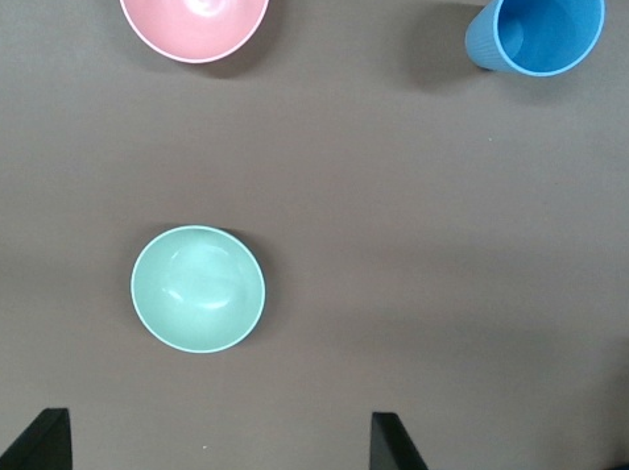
- If the robot picked up the green bowl at x=198, y=282, which horizontal direction would it need to carry it to reach the blue cup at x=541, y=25?
- Right
- To reach the green bowl at x=198, y=282, which vertical direction in the picture must the blue cup travel?
- Down
- Is the width of the green bowl at x=198, y=282 shorter than 300 mm?
- Yep
